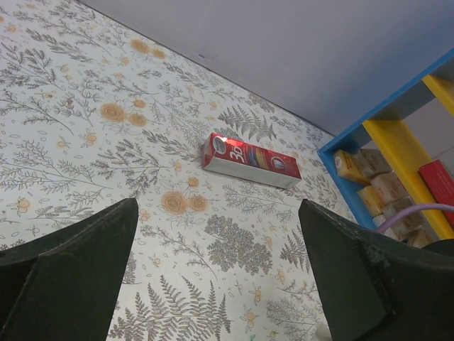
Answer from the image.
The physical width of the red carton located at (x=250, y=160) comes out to 6.5 cm.
